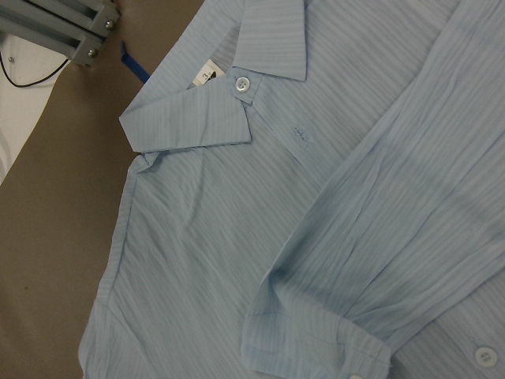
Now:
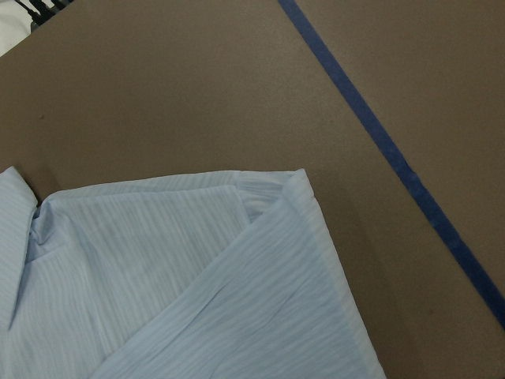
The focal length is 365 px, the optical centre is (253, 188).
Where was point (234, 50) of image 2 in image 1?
out of view
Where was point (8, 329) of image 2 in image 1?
[303, 81]
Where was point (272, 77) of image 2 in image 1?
out of view
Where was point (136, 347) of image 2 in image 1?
[462, 20]
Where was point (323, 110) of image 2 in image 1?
out of view
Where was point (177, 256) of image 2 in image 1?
out of view
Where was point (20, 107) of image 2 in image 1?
out of view
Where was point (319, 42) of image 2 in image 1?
out of view
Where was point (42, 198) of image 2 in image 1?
out of view
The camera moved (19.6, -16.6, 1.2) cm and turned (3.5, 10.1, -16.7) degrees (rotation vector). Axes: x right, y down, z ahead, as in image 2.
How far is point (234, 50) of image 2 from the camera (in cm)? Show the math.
Same point in image 1: out of view, so can't triangulate
Depth by eye ~ 27.5 cm
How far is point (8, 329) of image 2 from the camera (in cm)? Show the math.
Same point in image 1: (303, 81)
Lens distortion: small
Without the rotation = (303, 81) rotated by (-3.5, -10.1, 16.7) degrees = (264, 115)
Shift in x = 264 - 8 = 256 px
Pixels from centre = 264 - 253 = 11 px
Depth = (focal length * move right - pixels from centre * move ahead) / shift = (365 * 19.6 - 11 * 1.2) / 256 = (7154 - 13.2) / 256 = 7140.8 / 256 = 27.9 cm
